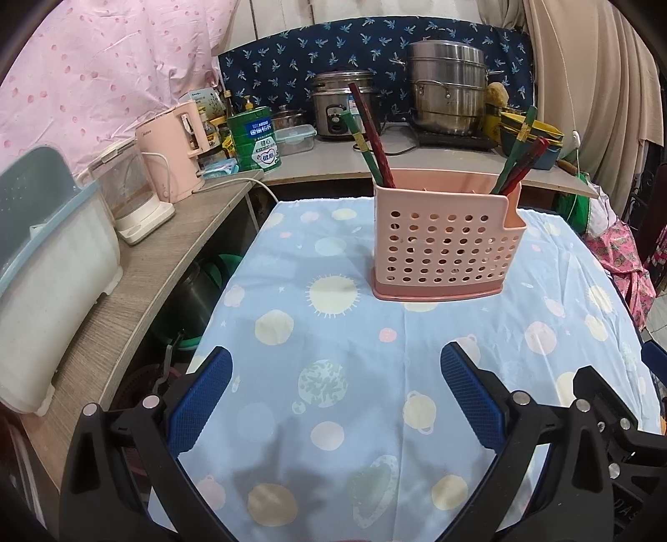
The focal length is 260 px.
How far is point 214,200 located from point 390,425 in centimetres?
54.0

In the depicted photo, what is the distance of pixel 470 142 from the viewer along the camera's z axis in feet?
2.173

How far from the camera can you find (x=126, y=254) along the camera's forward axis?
0.407 meters

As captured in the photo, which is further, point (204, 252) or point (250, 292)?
point (204, 252)

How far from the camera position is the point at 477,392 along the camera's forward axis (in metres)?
0.073

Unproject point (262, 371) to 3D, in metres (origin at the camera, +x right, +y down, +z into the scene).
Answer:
(-0.078, 0.109, 0.253)

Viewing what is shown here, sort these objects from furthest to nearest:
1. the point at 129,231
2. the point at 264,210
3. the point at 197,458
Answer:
the point at 264,210
the point at 129,231
the point at 197,458

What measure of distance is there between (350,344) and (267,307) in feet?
0.382

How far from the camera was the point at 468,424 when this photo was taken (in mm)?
184

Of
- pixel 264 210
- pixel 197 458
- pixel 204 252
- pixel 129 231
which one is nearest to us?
pixel 197 458

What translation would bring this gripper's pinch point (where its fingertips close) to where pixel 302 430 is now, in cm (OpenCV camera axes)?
(-3.0, 11.5, 7.4)

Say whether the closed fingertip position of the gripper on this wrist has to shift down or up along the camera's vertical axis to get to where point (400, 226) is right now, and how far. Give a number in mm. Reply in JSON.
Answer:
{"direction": "up", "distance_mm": 78}

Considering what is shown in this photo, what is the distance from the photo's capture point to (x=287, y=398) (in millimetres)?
230

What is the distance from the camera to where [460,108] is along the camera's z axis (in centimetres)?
60.2

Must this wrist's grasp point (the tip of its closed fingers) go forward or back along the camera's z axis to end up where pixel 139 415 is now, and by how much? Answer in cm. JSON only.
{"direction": "back", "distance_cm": 7.8}

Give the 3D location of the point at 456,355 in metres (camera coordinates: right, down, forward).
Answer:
(0.051, 0.036, 0.095)

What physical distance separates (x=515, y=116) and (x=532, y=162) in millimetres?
758

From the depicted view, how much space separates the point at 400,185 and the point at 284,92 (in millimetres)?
1045

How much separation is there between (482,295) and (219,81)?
4.437 feet

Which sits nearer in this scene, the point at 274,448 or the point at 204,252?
the point at 274,448

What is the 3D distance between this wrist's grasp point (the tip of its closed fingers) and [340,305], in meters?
0.179

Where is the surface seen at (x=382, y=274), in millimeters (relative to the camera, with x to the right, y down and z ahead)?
(56, 4, 293)

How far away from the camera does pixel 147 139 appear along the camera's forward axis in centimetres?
43.9

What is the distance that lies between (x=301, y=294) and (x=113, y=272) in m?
0.344

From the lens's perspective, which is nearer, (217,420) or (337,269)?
(217,420)

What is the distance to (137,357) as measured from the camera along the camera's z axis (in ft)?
1.626

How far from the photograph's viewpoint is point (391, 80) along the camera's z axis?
85.8cm
